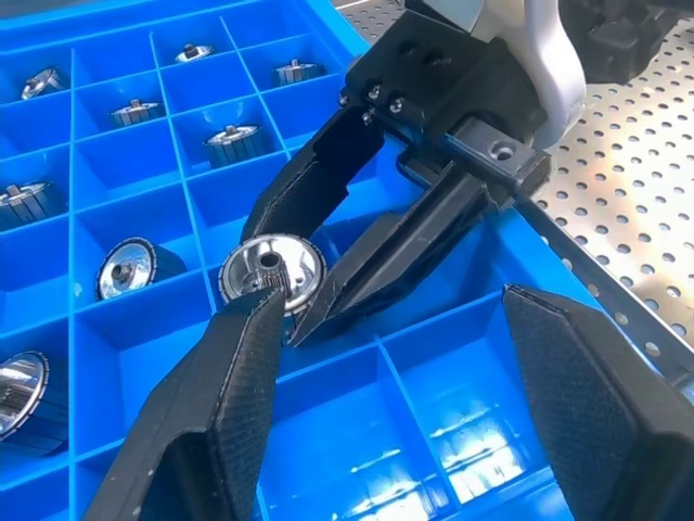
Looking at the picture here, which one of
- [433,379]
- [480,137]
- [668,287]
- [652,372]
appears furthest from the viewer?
[668,287]

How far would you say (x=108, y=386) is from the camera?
16.6 centimetres

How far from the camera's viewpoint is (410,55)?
0.453 ft

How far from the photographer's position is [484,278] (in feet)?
0.55

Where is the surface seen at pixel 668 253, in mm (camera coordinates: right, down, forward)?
(178, -5, 232)

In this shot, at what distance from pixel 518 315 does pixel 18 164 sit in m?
0.25

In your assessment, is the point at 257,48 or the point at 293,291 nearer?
the point at 293,291

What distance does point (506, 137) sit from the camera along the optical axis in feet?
0.39

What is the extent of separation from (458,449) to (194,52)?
0.955 ft

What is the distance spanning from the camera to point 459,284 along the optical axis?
189mm

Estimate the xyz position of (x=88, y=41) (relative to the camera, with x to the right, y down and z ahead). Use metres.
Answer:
(-0.171, -0.145, 0.275)

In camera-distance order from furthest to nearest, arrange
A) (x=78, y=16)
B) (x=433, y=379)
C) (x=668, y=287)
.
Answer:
1. (x=78, y=16)
2. (x=668, y=287)
3. (x=433, y=379)

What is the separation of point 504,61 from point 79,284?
18.0cm

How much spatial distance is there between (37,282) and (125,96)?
12.5 centimetres

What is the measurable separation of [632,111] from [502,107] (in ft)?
0.86

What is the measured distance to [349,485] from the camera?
0.503 ft

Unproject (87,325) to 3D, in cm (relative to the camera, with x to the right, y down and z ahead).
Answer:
(-10.4, 2.5, 16.7)

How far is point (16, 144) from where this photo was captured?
0.824 ft

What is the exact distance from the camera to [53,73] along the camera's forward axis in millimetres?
270

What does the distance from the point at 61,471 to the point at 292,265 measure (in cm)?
9.7

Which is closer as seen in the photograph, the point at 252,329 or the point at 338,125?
the point at 252,329

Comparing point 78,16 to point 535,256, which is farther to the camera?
point 78,16

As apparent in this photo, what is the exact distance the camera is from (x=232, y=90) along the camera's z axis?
278mm
